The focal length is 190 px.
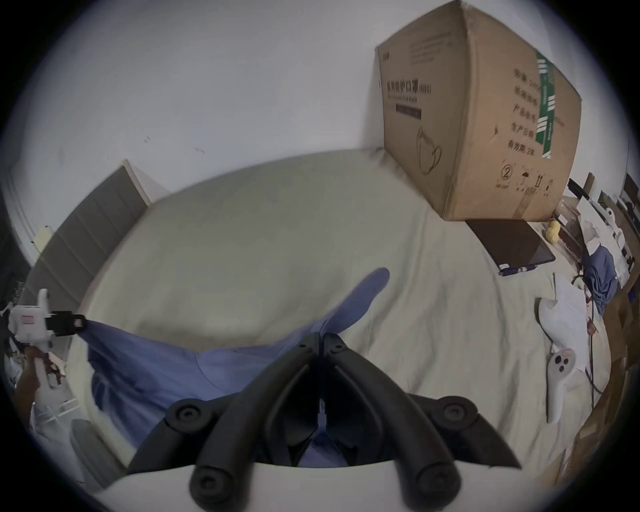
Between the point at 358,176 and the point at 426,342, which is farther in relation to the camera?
the point at 358,176

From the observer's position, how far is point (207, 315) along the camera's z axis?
0.968ft

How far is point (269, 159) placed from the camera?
0.84 meters

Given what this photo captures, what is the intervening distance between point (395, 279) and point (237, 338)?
0.27 meters

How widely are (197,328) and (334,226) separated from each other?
1.125ft

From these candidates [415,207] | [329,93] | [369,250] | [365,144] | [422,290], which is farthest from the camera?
[365,144]

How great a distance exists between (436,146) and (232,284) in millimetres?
542

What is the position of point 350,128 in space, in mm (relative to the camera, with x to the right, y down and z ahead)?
(139, -586, 736)

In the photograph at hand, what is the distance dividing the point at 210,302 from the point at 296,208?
0.997 feet

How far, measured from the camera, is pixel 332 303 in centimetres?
28.3

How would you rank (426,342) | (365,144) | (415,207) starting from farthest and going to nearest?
(365,144)
(415,207)
(426,342)

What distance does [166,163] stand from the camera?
2.554ft

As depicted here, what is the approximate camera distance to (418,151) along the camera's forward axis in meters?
0.45

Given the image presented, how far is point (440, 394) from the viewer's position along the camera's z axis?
6.47 inches

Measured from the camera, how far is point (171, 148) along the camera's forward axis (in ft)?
2.37

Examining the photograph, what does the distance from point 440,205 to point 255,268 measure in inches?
17.28

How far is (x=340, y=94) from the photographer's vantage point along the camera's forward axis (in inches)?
24.45

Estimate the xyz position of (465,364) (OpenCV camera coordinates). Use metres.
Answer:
(0.197, 0.146, 0.179)

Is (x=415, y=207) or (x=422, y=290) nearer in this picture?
(x=422, y=290)

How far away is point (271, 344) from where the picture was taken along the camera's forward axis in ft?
0.82

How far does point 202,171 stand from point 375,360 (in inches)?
44.91

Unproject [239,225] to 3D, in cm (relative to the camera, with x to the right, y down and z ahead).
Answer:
(-21.2, -8.1, 46.8)

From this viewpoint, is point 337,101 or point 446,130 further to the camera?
point 337,101
